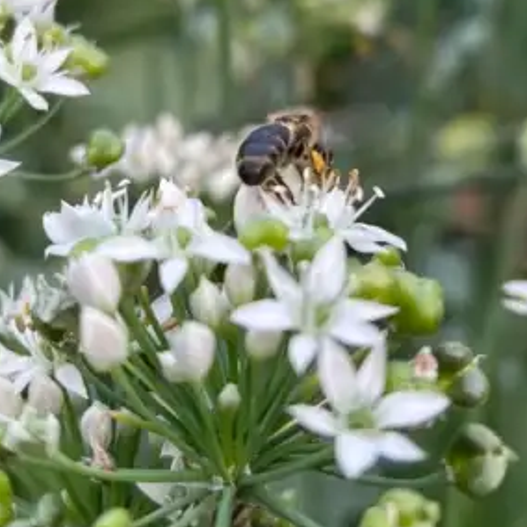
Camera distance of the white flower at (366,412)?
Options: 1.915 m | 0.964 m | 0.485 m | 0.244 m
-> 0.244 m
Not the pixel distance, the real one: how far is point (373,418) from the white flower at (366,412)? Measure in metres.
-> 0.001 m
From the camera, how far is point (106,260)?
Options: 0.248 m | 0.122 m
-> 0.248 m
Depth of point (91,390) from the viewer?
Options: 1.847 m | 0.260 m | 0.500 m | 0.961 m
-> 0.260 m
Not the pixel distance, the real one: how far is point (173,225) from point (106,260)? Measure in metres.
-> 0.009 m
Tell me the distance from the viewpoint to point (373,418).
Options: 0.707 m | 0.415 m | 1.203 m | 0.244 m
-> 0.244 m
